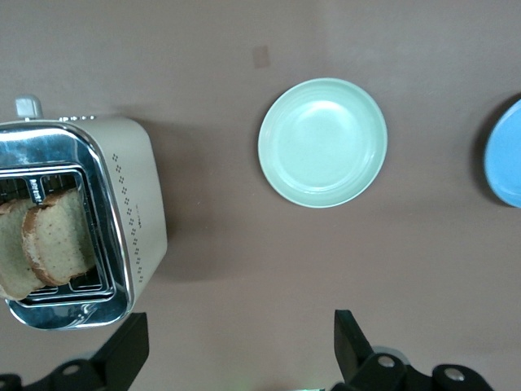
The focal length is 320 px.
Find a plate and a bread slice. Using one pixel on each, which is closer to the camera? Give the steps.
Plate: pixel (322, 136), depth ~ 49.8 cm
Bread slice: pixel (59, 250), depth ~ 33.8 cm
Comparison: 33.8 < 49.8
Closer: bread slice
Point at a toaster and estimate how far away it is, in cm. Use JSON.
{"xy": [100, 156], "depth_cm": 33.2}
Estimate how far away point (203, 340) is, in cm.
60.9
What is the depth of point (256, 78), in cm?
47.9
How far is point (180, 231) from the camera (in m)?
0.544
